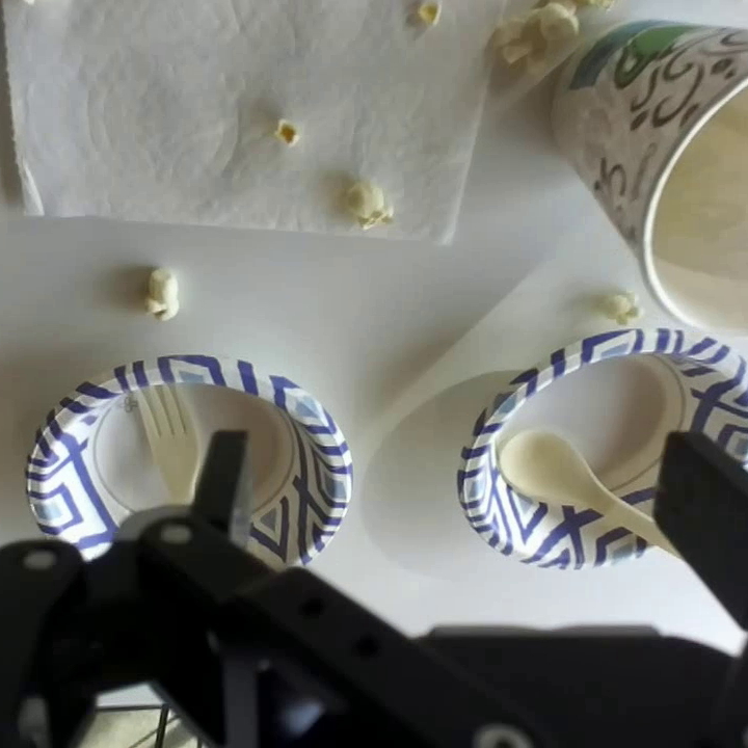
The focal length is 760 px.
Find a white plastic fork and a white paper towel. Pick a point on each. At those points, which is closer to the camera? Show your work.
White plastic fork: pixel (165, 417), depth: about 36.9 cm
White paper towel: pixel (157, 81), depth: about 28.8 cm
Compare the depths: 28.8 < 36.9
Answer: white paper towel
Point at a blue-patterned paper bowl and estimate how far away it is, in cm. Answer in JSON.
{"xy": [544, 533], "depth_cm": 42.3}
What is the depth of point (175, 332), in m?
0.352
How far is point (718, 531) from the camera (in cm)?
13.6
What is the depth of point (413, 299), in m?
0.353
